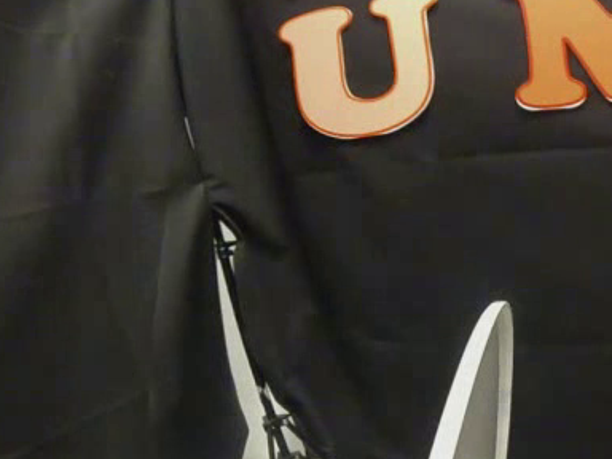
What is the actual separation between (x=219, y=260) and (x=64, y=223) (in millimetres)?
462

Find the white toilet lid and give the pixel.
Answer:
(480, 388)

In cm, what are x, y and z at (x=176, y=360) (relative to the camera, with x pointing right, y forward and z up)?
(-28.5, 105.7, -30.6)

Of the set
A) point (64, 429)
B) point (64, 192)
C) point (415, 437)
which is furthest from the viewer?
point (415, 437)

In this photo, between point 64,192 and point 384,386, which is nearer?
point 64,192

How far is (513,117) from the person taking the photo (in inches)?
35.14

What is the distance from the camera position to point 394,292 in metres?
1.084

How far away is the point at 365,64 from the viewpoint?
40.88 inches

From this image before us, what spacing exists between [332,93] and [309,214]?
0.313 meters

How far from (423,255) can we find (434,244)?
0.037m

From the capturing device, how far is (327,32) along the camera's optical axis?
107.8 centimetres

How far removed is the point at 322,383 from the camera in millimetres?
1284

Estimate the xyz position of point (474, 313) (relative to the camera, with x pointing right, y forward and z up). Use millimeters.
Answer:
(334, 992, -190)

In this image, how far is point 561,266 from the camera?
2.902 ft

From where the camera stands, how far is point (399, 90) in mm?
1007

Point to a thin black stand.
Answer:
[266,404]

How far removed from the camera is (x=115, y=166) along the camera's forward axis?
3.406 ft

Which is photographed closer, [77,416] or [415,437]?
[77,416]

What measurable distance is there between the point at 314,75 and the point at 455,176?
405mm
